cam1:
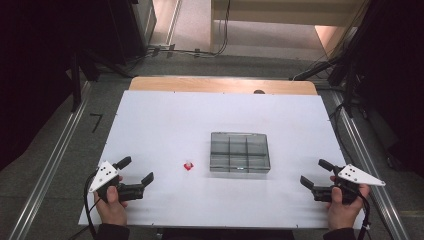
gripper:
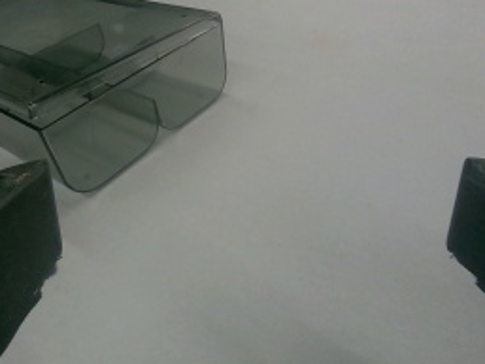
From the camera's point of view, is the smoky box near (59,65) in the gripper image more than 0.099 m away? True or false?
true

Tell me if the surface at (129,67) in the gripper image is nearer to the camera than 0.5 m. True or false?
true

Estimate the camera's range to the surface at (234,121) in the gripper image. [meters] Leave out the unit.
0.234

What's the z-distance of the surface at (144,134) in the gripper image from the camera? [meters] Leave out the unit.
0.213

